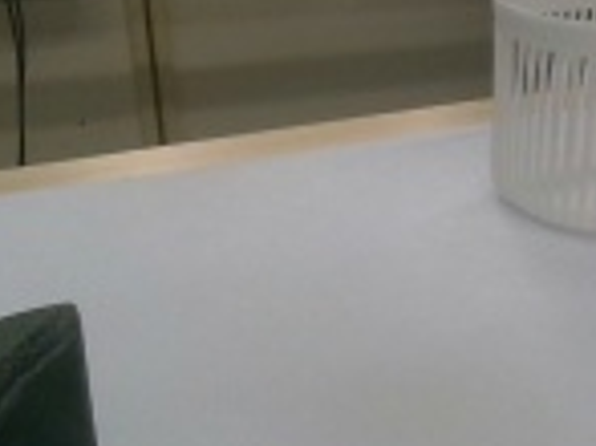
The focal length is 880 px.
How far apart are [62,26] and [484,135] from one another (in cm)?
113.2

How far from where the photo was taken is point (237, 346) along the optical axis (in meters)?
0.31

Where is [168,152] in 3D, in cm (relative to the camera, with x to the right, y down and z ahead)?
(-7.5, -4.1, 54.3)

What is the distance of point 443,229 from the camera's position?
38.7 centimetres

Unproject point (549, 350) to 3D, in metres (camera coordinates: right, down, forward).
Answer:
(0.088, 0.045, 0.298)

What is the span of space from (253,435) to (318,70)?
146.8cm

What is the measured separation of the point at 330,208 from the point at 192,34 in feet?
4.02

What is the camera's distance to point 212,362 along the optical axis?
30.3 cm

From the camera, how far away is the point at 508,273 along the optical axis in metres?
0.35

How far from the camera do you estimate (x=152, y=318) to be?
0.33 metres

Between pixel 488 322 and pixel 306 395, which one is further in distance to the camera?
pixel 488 322

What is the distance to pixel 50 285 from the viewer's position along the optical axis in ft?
1.17

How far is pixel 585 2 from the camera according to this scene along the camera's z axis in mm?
409

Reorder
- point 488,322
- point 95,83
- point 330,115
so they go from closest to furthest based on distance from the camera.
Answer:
point 488,322 < point 95,83 < point 330,115

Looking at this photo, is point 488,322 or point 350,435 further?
point 488,322

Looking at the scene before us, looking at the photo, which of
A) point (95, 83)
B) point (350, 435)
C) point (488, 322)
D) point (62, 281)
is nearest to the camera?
point (350, 435)

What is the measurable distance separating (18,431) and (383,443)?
193mm

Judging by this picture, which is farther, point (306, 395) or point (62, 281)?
point (62, 281)

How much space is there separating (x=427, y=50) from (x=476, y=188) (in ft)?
4.51

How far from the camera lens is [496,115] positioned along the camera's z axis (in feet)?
1.30

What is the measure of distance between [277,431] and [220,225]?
14.7 centimetres

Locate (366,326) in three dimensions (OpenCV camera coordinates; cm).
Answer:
(2.6, 3.8, 31.9)

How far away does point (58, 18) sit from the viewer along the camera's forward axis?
1.48 meters
